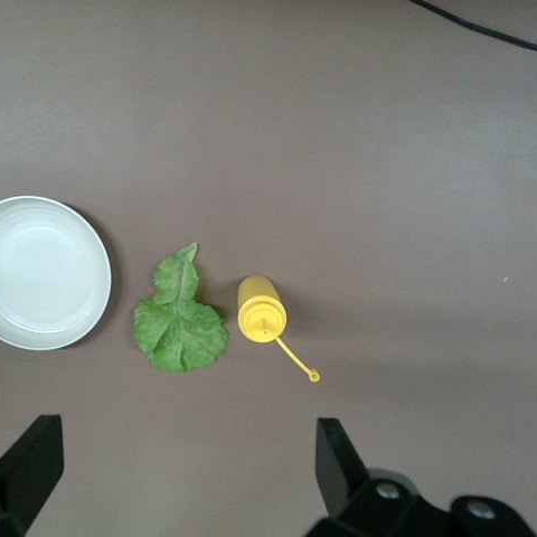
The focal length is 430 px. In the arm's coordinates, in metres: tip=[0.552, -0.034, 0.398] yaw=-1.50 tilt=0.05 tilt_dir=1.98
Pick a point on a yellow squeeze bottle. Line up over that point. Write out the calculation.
Yellow squeeze bottle: pixel (262, 313)
Spot straight below the gripper: (224, 275)
Error right in the picture ≈ 0.040 m
Error up in the picture ≈ -0.015 m
Picture right, in the arm's axes = (cos(yaw), sin(yaw)) = (cos(-1.50), sin(-1.50)) = (0.071, -0.997)
Picture up, in the arm's axes = (-sin(yaw), cos(yaw)) = (0.997, 0.071)
Move = error right · picture right + error up · picture up = 0.040 · (0.071, -0.997) + (-0.015) · (0.997, 0.071) = (-0.012, -0.041) m
New position = tip + move = (0.552, -0.034) + (-0.012, -0.041) = (0.540, -0.075) m
Distance to move = √((-0.012)² + (-0.041)²) = 0.043 m
Lined up already (within 0.02 m)? 0.043 ≥ 0.02, so no
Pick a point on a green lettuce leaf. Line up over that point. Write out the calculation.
Green lettuce leaf: pixel (180, 332)
Spot straight below the gripper: (224, 275)
Error right in the picture ≈ -0.057 m
Error up in the picture ≈ -0.073 m
Picture right, in the arm's axes = (cos(yaw), sin(yaw)) = (cos(-1.50), sin(-1.50)) = (0.071, -0.997)
Picture up, in the arm's axes = (-sin(yaw), cos(yaw)) = (0.997, 0.071)
Move = error right · picture right + error up · picture up = -0.057 · (0.071, -0.997) + (-0.073) · (0.997, 0.071) = (-0.077, 0.052) m
New position = tip + move = (0.552, -0.034) + (-0.077, 0.052) = (0.475, 0.018) m
Distance to move = √((-0.077)² + 0.052²) = 0.093 m
Lined up already (within 0.02 m)? 0.093 ≥ 0.02, so no
